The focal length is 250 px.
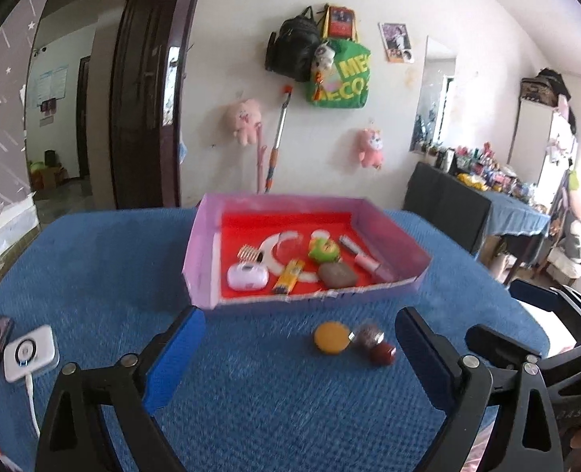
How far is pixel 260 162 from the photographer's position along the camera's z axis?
1.232m

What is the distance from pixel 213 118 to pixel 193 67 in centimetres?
31.5

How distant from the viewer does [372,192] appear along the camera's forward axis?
153.0 cm

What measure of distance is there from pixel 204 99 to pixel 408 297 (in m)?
1.273

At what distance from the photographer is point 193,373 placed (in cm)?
19.4

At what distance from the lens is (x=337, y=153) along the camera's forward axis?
1.356m

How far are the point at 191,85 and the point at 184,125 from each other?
0.226m

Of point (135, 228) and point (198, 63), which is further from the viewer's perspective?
point (198, 63)

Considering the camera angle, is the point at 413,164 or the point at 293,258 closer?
the point at 293,258

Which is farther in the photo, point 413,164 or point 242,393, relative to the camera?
point 413,164

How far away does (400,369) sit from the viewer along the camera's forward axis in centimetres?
21.5

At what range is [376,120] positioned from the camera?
1296mm

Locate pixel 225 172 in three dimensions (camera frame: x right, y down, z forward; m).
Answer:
(-0.361, -0.356, 1.306)

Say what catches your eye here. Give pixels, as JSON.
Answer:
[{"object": "side table", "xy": [517, 212]}]

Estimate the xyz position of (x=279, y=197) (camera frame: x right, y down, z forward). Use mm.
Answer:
(-19, -68, 439)

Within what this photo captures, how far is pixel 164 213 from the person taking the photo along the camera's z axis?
473 mm

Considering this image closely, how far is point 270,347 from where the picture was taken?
23.6 centimetres

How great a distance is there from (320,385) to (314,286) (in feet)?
0.483
